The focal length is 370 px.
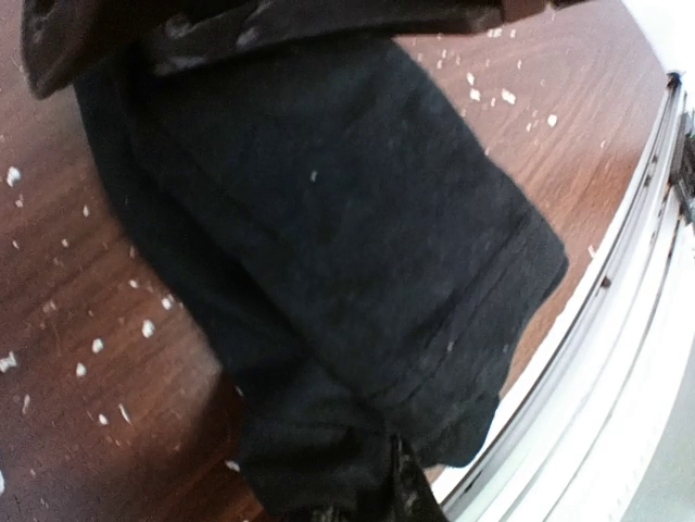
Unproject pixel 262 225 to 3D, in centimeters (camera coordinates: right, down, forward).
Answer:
(-2.4, -1.1, 8.8)

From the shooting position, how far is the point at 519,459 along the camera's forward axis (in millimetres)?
128

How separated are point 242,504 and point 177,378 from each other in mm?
39

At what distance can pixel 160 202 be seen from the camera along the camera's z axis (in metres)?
0.083

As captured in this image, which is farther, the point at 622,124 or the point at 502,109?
the point at 622,124

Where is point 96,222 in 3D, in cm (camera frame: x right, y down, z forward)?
(-6.7, -1.3, 7.7)

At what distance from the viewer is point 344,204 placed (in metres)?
0.098

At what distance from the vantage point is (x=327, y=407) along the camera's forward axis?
0.086 m

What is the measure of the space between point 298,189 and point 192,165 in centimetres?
2.9

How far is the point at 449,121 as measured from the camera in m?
0.118

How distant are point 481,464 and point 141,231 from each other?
0.145 meters

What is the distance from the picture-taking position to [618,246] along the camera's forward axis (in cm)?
17.3

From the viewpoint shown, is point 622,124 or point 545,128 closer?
point 545,128

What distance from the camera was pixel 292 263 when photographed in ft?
0.291

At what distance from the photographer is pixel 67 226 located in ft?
0.241

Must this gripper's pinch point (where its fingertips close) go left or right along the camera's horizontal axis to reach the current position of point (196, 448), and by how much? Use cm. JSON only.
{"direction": "left", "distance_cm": 4.3}

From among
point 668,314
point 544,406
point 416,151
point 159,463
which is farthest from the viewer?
point 668,314

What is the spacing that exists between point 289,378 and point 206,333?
0.024 meters

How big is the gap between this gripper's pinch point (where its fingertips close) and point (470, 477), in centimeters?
6.3

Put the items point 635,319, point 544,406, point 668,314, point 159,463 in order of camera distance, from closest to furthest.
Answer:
point 159,463
point 544,406
point 635,319
point 668,314

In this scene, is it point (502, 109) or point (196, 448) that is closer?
point (196, 448)

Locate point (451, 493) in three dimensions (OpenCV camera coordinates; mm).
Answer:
(37, 88, 124)

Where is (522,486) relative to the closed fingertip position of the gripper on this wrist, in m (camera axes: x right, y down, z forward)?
(0.069, 0.038, 0.032)

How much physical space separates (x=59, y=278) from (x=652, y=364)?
29.3 centimetres

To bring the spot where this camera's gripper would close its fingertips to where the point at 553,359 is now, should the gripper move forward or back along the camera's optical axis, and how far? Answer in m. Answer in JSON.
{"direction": "forward", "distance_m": 0.048}

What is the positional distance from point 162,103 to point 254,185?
3.6 centimetres

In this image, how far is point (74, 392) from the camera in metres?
0.070
